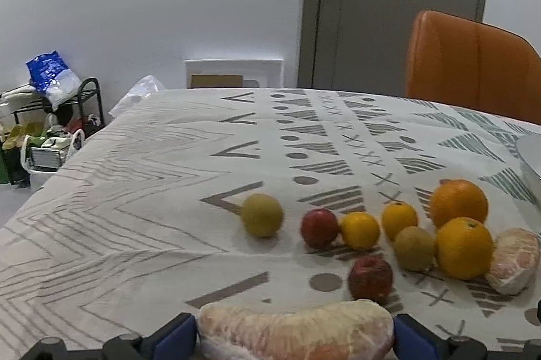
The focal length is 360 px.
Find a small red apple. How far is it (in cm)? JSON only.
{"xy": [320, 228], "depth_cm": 20.8}
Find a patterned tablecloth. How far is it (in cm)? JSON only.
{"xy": [116, 211], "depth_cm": 22.6}
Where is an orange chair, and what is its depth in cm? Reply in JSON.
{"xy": [479, 61], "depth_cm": 70.3}
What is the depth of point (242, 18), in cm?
137.9
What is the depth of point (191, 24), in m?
1.374
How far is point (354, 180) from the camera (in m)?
0.267
